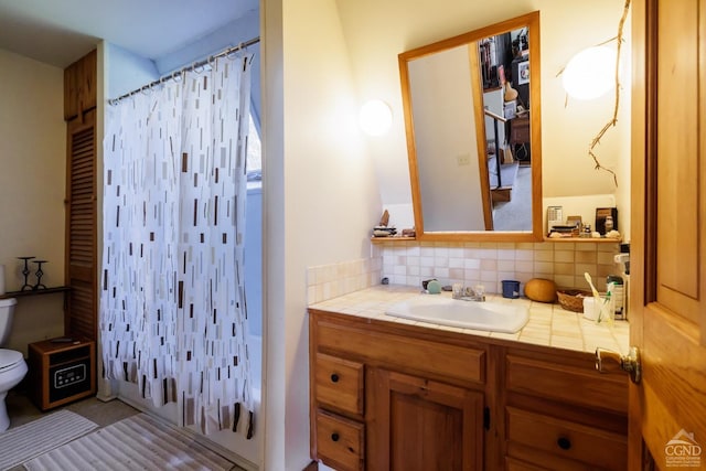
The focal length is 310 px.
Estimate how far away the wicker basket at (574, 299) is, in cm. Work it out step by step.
Edges: (558, 289), (589, 296)
Physical span ≈ 13.6 cm
Apparent span = √((589 − 558)² + (296 − 289)²) = 32 px
Depth = focal length × physical span / apparent span = 310 × 13.6 / 32 = 131.8 cm
